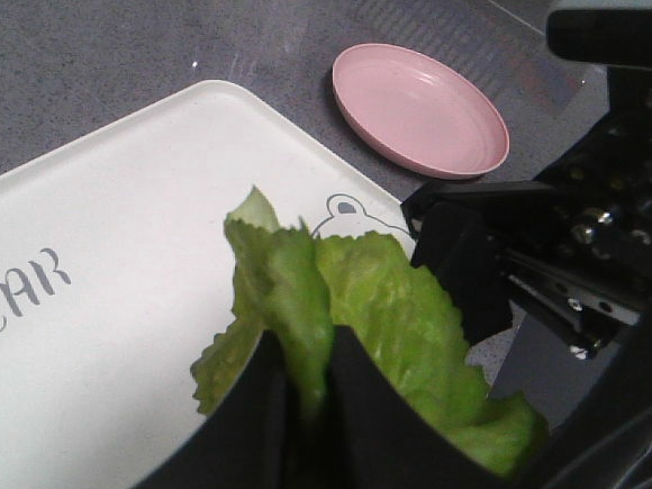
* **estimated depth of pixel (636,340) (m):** 0.134
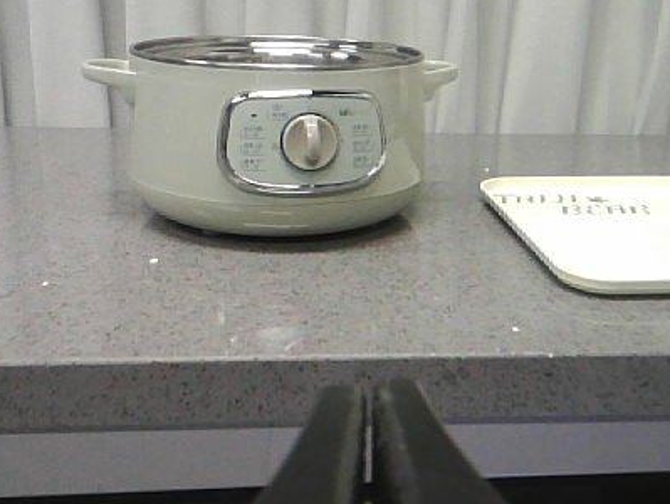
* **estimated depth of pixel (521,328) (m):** 0.488
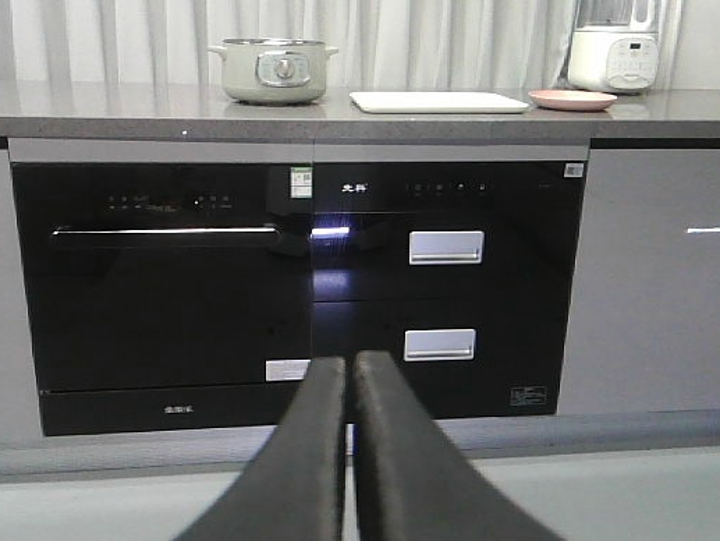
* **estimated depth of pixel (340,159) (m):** 1.393
